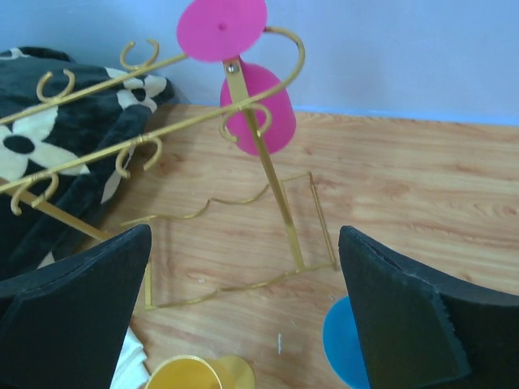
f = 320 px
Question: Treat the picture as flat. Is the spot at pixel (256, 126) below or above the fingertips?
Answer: Above

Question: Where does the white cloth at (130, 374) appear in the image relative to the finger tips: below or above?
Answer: Below

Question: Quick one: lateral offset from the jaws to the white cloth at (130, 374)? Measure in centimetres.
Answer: 17.9 centimetres left

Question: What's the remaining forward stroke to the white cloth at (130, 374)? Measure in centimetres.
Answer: Around 1.1 centimetres

